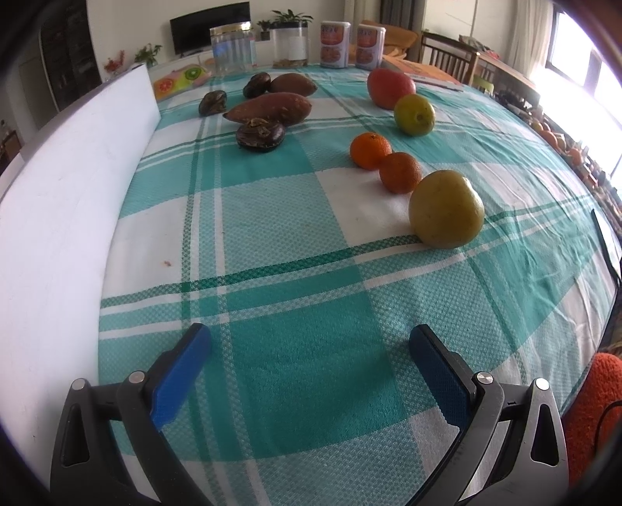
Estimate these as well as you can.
* **depth to the teal-and-white checked cloth @ (295, 374) (inches):** 4.0
* **pixel (329, 76) vs pixel (396, 415) closest:** pixel (396, 415)
* **pixel (320, 235) z-depth (inches):** 5.8
* **pixel (329, 76) to pixel (396, 415) dist (inches):** 19.5
* **depth reading for pixel (486, 360) (inches):** 3.9
* **measured depth of pixel (476, 252) (inches):** 5.5
* **measured depth of pixel (437, 178) (inches):** 4.6
